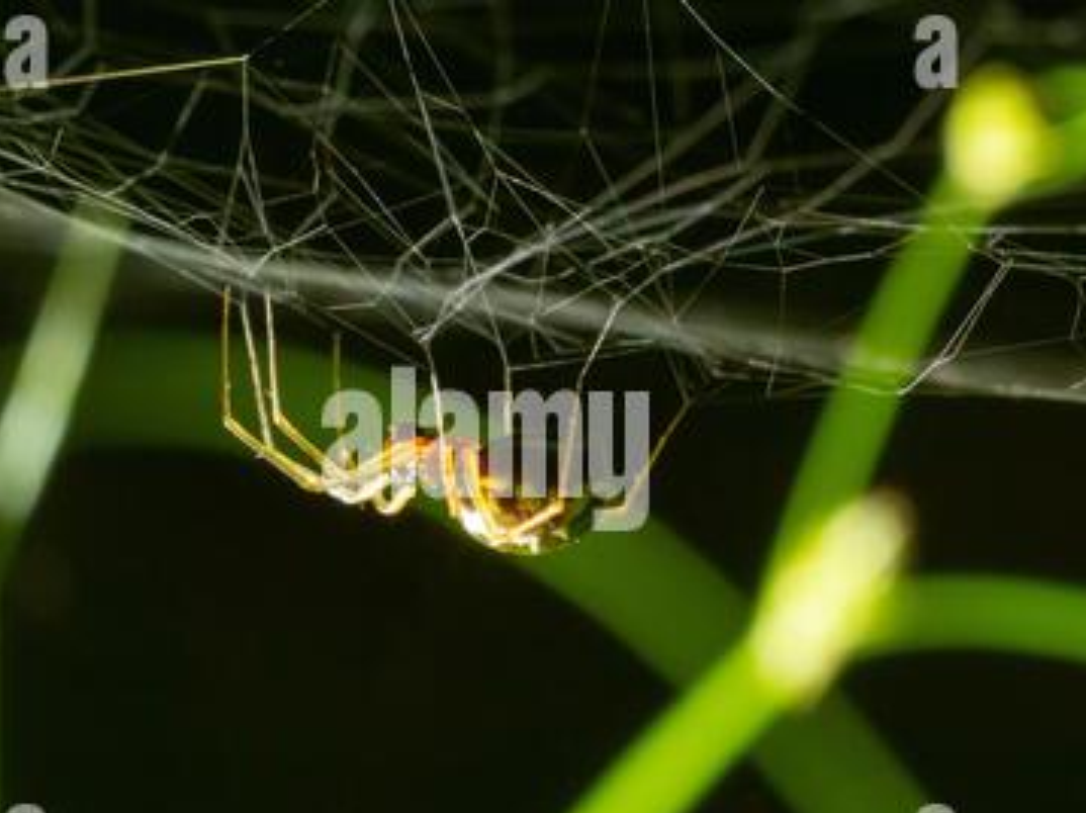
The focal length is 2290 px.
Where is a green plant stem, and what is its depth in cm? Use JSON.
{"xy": [586, 571], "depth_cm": 7.2}
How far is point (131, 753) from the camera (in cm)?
7.4
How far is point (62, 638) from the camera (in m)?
0.075
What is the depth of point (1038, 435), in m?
0.072
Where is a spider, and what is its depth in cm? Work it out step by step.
Position in the image: (404, 465)
Endpoints: (222, 392), (586, 532)
Apparent size = √((586 − 222)² + (532 − 392)²) = 390 px
True size ≈ 1.1 cm
Depth = focal length × true size ÷ apparent size = 2290 × 1.1 ÷ 390 = 6.5 cm
